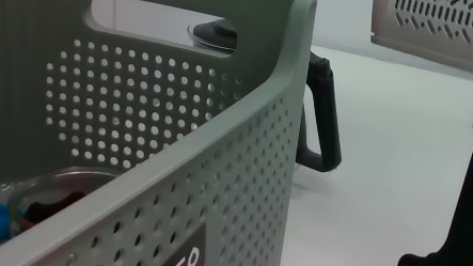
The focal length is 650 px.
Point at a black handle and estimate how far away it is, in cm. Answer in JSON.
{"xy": [325, 160], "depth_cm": 52.1}
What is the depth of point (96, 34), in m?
0.44
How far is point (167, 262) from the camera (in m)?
0.24
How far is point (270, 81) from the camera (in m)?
0.30
